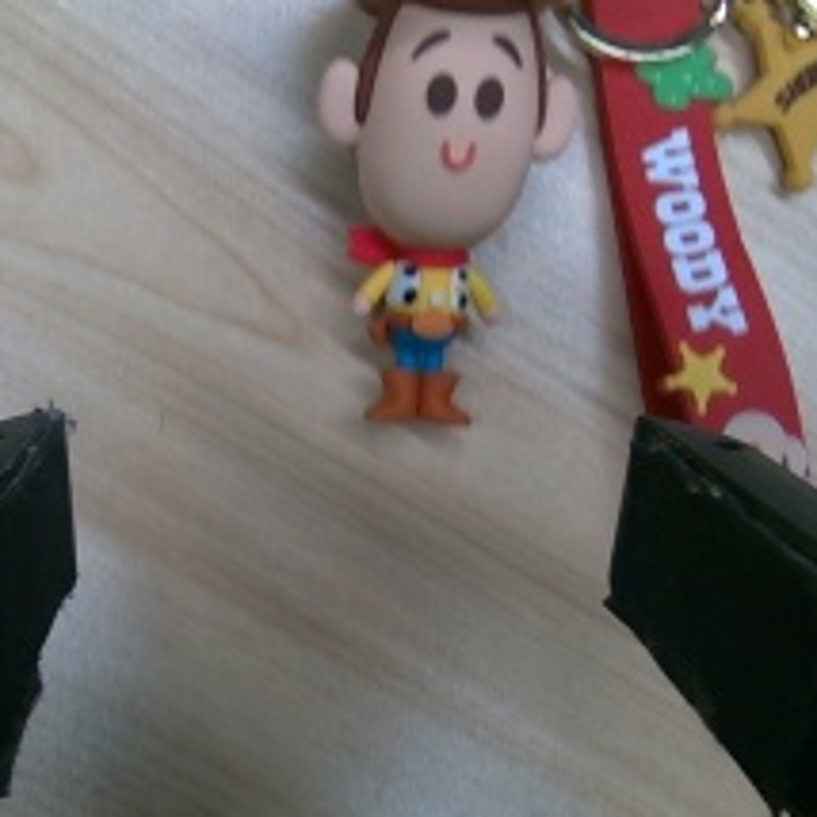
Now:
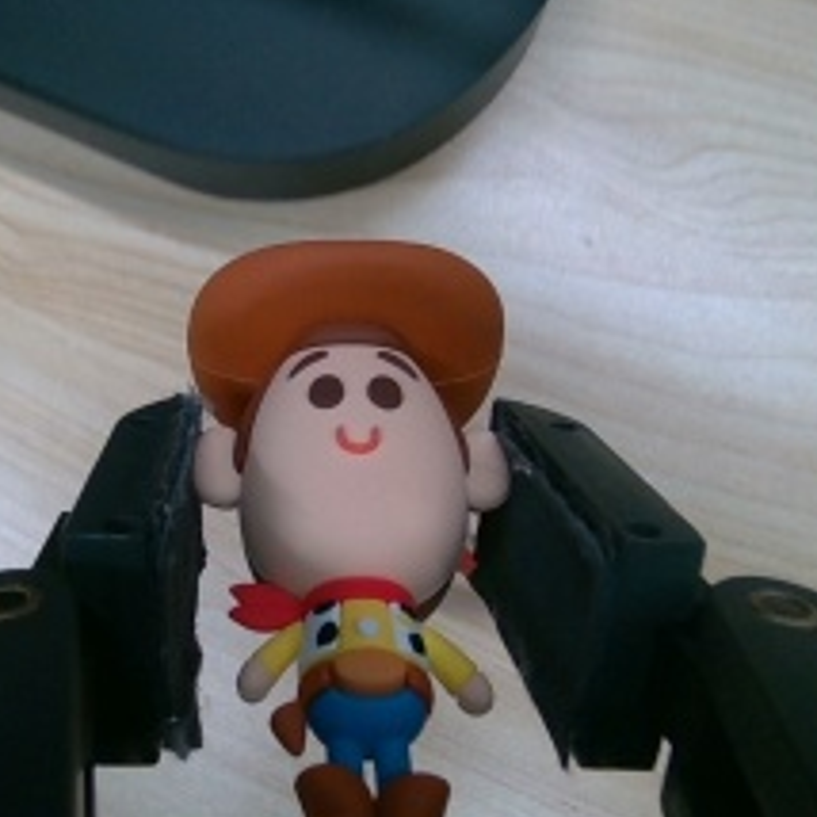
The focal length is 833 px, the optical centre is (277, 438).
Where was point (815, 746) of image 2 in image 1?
on the gripper
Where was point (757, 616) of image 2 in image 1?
on the gripper
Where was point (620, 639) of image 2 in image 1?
on the gripper
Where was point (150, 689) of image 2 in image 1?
on the gripper
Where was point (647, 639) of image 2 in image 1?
on the gripper
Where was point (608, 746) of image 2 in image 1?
on the gripper
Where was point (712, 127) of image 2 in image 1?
out of view
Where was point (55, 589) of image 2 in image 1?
on the gripper
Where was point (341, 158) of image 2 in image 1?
out of view
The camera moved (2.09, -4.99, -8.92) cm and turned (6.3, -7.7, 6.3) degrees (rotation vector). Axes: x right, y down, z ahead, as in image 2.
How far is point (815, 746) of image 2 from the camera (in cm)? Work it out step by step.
Same point in image 1: it moves with the camera, so can't triangulate
Estimated depth ≈ 5.4 cm
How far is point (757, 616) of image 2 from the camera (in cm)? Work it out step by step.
Same point in image 1: it moves with the camera, so can't triangulate
Estimated depth ≈ 6.8 cm
